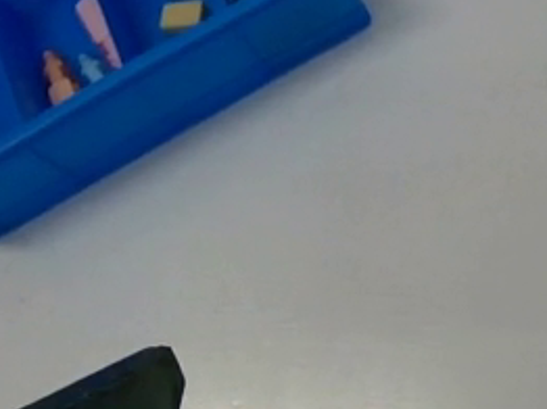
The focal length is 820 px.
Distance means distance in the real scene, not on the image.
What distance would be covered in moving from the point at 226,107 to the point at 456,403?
0.282 metres

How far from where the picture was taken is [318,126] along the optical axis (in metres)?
0.598

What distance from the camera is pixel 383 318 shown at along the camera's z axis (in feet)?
1.716

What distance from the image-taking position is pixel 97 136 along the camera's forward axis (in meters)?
0.605

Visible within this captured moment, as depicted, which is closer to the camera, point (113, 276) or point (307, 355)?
point (307, 355)

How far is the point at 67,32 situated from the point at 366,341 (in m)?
0.369

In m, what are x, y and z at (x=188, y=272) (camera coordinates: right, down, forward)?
(-0.057, 0.048, 0.592)

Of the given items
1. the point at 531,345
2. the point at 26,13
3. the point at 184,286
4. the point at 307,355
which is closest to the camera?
the point at 531,345

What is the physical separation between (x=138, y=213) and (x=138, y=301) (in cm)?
6.7

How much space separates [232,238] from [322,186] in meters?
0.072

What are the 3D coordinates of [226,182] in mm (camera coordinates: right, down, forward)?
(-31, -15, 608)

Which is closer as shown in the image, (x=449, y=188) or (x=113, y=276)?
(x=449, y=188)

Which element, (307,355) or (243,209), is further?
(243,209)

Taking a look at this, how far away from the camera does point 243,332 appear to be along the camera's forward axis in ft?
1.829

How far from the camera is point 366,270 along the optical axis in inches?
21.29

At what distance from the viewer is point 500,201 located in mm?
522

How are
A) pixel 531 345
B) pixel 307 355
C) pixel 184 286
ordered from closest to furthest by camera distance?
pixel 531 345
pixel 307 355
pixel 184 286

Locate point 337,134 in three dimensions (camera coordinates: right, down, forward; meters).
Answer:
(0.046, -0.049, 0.589)

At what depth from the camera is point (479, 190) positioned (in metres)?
0.531

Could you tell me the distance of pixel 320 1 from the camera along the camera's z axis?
1.884 feet

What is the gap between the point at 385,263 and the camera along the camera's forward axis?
537 millimetres

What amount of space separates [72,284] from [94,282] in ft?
0.062
